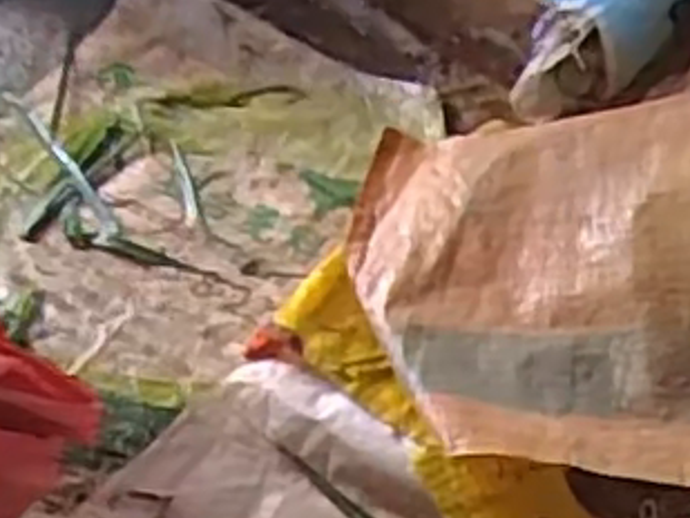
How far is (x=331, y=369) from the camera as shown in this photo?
1.417 metres

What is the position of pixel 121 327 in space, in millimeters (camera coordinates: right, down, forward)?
(-249, 77, 1530)

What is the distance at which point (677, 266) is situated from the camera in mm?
1374

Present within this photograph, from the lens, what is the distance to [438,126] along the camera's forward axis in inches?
64.96

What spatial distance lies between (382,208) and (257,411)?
0.287 metres

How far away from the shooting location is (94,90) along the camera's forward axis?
1762 millimetres

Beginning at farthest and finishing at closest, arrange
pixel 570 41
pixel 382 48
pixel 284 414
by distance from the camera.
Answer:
pixel 382 48 → pixel 570 41 → pixel 284 414

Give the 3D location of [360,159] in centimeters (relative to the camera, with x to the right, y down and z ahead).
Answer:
(2.0, -12.0, 163.8)

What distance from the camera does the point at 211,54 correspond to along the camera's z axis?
69.20 inches

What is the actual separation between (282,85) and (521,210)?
42.6 cm

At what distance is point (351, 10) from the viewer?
180.2 centimetres

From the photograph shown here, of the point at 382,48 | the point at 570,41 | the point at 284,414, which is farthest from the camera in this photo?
the point at 382,48

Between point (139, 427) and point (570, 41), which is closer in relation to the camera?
point (139, 427)

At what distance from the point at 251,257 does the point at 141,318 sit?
0.142 meters

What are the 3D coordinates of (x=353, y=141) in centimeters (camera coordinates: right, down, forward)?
(1.2, -14.3, 165.7)

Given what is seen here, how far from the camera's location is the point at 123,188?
1663mm

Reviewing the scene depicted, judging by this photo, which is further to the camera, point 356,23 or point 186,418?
point 356,23

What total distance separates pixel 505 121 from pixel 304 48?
0.305 meters

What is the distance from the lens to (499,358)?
4.476ft

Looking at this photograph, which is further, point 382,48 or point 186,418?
point 382,48

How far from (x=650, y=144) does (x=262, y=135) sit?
49.6 centimetres

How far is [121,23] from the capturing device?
1.804 m

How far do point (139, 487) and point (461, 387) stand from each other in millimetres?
347
